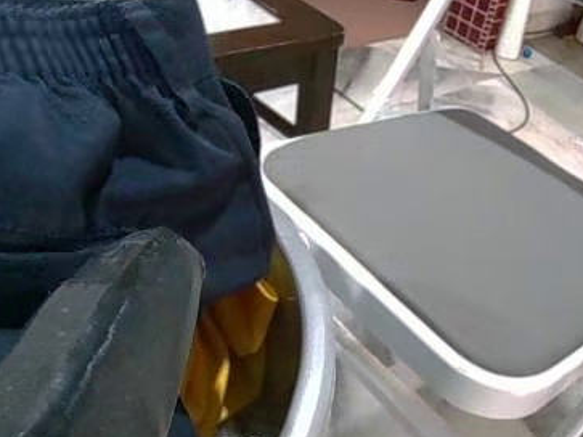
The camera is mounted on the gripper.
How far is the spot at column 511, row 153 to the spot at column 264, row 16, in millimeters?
Straight line: 396 mm.
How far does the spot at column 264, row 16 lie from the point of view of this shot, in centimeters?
Approximately 92.9 cm.
